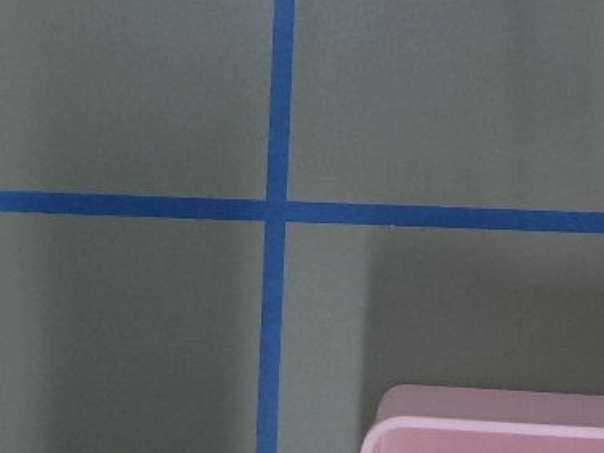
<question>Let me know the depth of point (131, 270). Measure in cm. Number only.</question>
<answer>36</answer>
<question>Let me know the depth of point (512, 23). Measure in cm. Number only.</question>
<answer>35</answer>
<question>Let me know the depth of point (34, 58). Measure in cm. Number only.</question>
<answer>37</answer>
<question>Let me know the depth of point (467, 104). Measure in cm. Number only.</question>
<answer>35</answer>
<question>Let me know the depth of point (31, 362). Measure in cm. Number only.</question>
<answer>37</answer>
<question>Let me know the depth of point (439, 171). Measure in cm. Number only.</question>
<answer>35</answer>
